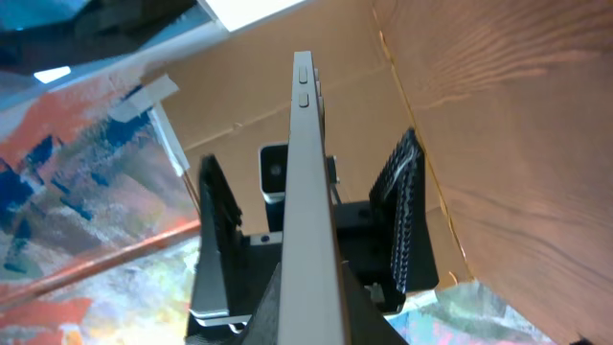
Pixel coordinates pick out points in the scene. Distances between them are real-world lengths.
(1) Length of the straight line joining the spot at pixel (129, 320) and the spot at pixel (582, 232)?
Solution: 98.5 centimetres
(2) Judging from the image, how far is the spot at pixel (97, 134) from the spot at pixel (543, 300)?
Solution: 100.4 centimetres
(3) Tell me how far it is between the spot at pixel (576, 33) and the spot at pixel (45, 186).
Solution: 106.4 centimetres
